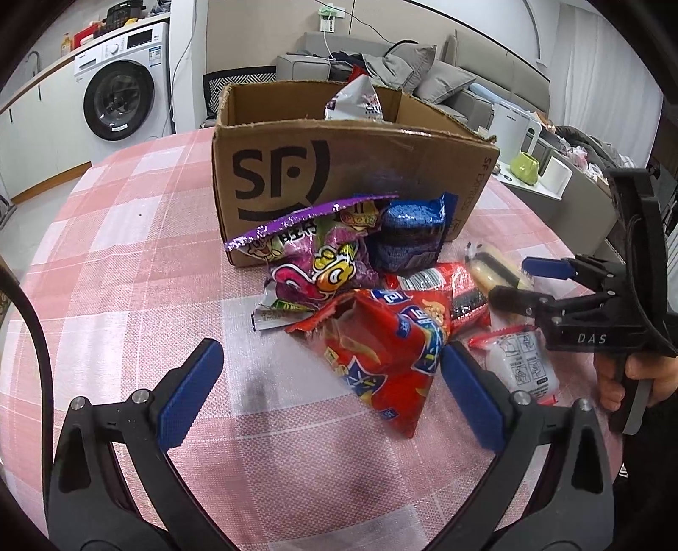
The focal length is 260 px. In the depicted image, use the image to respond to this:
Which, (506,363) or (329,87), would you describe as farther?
(329,87)

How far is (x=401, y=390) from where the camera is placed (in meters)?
0.146

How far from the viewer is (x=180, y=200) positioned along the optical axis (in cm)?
31.2

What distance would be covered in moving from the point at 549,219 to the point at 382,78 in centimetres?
171.0

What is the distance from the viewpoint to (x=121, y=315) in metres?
0.189

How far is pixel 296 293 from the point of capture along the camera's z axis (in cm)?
19.2

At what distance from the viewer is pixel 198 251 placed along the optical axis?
0.254 m

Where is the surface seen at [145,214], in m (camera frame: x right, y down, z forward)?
(-0.256, -0.071, 0.287)

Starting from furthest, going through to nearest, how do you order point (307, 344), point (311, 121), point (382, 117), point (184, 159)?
point (184, 159)
point (382, 117)
point (307, 344)
point (311, 121)

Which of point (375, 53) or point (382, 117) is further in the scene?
point (375, 53)

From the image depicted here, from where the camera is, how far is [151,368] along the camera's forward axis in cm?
16.5

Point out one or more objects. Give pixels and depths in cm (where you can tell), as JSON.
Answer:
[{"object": "pink checked table", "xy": [127, 263], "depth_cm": 23.0}, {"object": "red pack", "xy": [454, 288]}, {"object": "white packet", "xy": [523, 365], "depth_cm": 17.5}, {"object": "purple bag", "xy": [314, 259], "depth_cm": 17.8}, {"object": "sofa", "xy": [424, 72], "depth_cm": 187.2}, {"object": "cardboard SF box", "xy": [339, 170], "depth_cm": 19.3}]

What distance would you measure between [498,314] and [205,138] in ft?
1.968

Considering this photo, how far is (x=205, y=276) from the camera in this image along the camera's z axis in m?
0.234

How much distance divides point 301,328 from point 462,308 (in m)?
0.140

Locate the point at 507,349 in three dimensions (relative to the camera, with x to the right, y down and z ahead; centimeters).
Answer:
(16.1, 7.6, 19.0)

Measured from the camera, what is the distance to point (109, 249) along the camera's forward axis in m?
0.238

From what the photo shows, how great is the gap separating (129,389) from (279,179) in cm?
21.3
